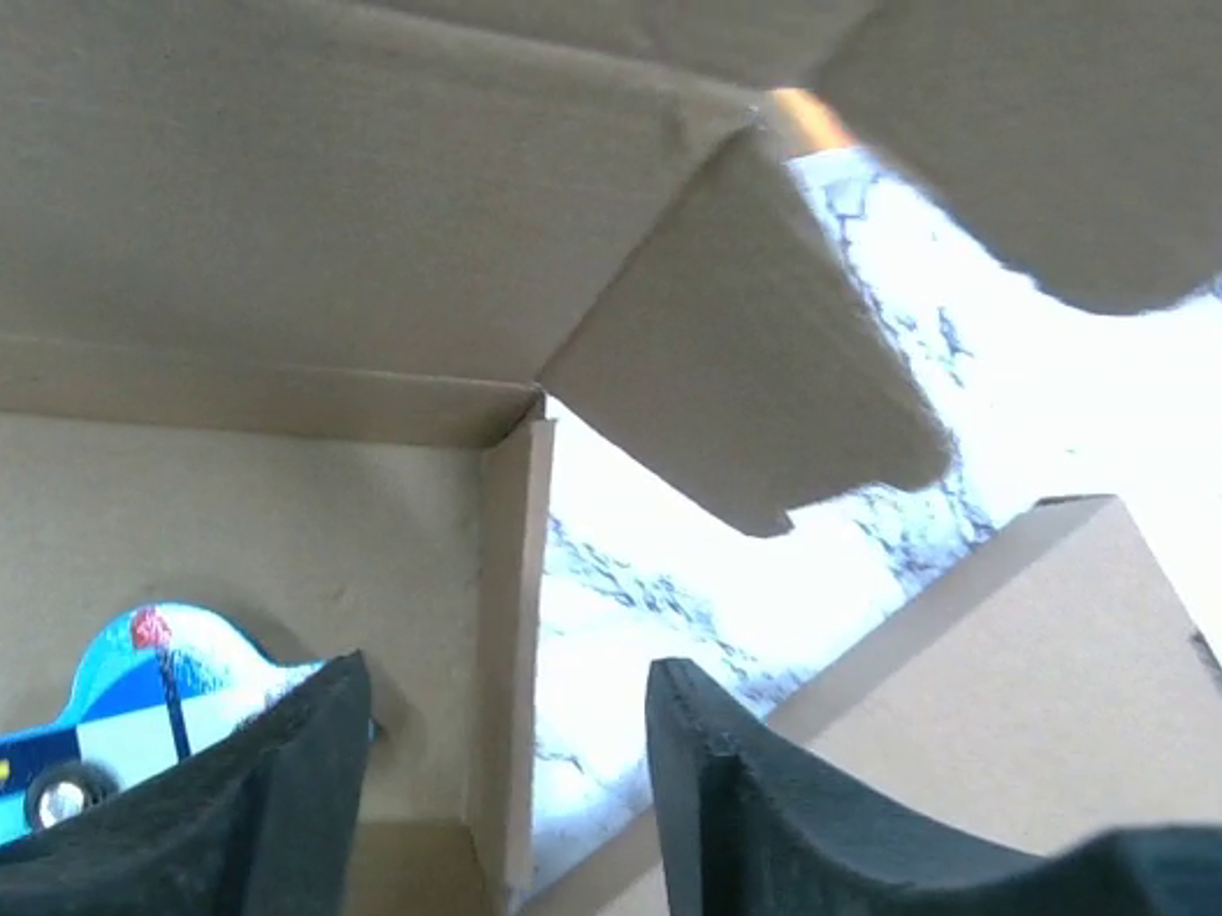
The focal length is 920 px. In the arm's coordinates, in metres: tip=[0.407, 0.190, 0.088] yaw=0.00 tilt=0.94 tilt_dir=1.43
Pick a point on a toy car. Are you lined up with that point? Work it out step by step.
Toy car: pixel (170, 678)
Where the gripper would land if lowered straight down: (458, 652)
Error right in the picture ≈ -0.061 m
Error up in the picture ≈ -0.003 m
Picture right, in the arm's axes = (cos(yaw), sin(yaw)) = (cos(0.00), sin(0.00)) = (1.000, 0.000)
Picture up, in the arm's axes = (-sin(yaw), cos(yaw)) = (0.000, 1.000)
Move = error right × picture right + error up × picture up = -0.061 × (1.000, 0.000) + (-0.003) × (0.000, 1.000) = (-0.061, -0.003) m
Target = tip + move = (0.407, 0.190) + (-0.061, -0.003) = (0.346, 0.187) m
Distance to move = √((-0.061)² + (-0.003)²) = 0.061 m
Lined up (within 0.02 m)? 0.061 ≥ 0.02, so no
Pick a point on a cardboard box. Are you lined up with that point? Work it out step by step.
Cardboard box: pixel (1042, 701)
Where the gripper would land if lowered straight down: (458, 652)
Error right in the picture ≈ 0.134 m
Error up in the picture ≈ -0.013 m
Picture right, in the arm's axes = (cos(yaw), sin(yaw)) = (cos(0.00), sin(0.00)) = (1.000, 0.000)
Picture up, in the arm's axes = (-sin(yaw), cos(yaw)) = (0.000, 1.000)
Move = error right × picture right + error up × picture up = 0.134 × (1.000, 0.000) + (-0.013) × (0.000, 1.000) = (0.134, -0.013) m
Target = tip + move = (0.407, 0.190) + (0.134, -0.013) = (0.541, 0.177) m
Distance to move = √(0.134² + (-0.013)²) = 0.135 m
Lined up (within 0.02 m)? 0.135 ≥ 0.02, so no
